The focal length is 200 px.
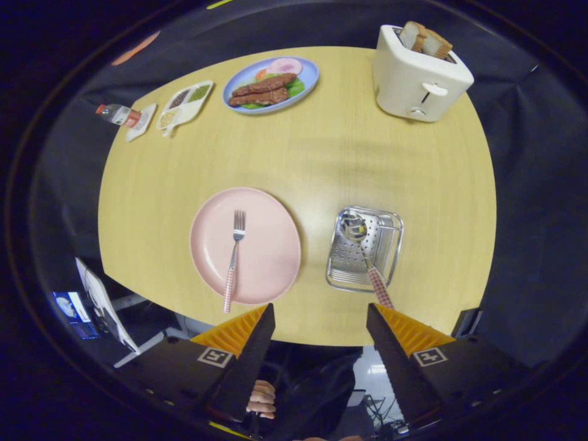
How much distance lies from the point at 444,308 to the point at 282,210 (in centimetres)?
36.2

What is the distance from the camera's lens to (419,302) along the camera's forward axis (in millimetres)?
265

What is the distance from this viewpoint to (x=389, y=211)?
0.914ft

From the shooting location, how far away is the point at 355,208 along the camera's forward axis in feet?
0.924

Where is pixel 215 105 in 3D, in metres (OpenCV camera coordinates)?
(-0.191, -0.290, 0.341)

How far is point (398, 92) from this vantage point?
0.198 metres

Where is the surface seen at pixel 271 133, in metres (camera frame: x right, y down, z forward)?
(-0.045, -0.175, 0.316)

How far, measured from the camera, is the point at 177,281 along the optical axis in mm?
360

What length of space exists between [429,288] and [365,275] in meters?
0.127

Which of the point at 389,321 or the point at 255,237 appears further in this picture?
the point at 255,237

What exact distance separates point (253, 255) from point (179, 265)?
187 mm

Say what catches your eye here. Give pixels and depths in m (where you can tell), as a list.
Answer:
- spoon [364,251]: 0.282 m
- pink plate [273,244]: 0.308 m
- tabletop [328,158]: 0.297 m
- fork [234,256]: 0.316 m
- wire cutlery holder [392,239]

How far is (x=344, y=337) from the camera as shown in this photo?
0.958ft

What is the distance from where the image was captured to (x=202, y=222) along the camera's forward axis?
1.054ft

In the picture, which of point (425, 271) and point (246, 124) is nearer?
point (425, 271)

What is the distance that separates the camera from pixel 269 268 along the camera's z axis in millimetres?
310

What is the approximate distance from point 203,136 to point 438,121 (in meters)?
0.469

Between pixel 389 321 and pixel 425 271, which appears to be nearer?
pixel 389 321
